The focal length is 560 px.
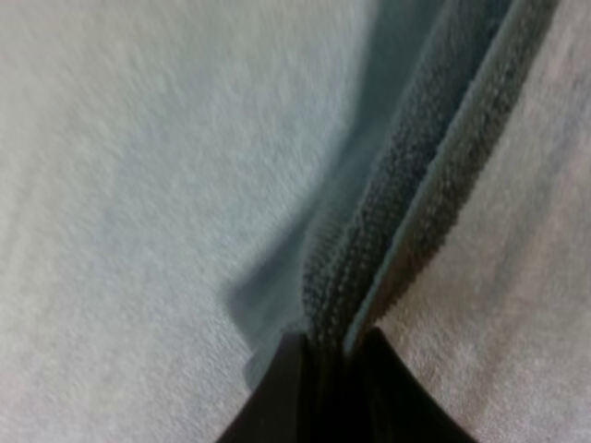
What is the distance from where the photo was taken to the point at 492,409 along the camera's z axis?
34.2 cm

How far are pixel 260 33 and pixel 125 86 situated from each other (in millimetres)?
116

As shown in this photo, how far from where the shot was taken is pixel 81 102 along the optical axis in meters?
0.447

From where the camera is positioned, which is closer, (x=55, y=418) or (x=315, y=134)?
(x=315, y=134)

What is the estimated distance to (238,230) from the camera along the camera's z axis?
0.401m

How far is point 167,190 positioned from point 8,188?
0.149m

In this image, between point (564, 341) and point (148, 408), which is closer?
point (564, 341)

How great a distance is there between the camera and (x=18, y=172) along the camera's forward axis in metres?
0.464

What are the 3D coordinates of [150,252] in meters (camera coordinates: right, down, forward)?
(-0.117, 0.016, 0.423)

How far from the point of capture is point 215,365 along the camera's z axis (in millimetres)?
402

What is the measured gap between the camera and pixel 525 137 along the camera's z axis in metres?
0.342

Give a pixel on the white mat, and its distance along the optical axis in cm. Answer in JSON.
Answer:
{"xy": [139, 184], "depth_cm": 42.8}

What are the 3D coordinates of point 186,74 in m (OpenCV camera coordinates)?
(-0.090, -0.117, 0.419)

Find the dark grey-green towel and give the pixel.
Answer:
(406, 213)

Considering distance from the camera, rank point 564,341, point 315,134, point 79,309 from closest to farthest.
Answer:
point 564,341, point 315,134, point 79,309

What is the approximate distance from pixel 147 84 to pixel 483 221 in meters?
0.265

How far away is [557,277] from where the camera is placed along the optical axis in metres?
0.335

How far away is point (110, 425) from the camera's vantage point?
42.7 cm
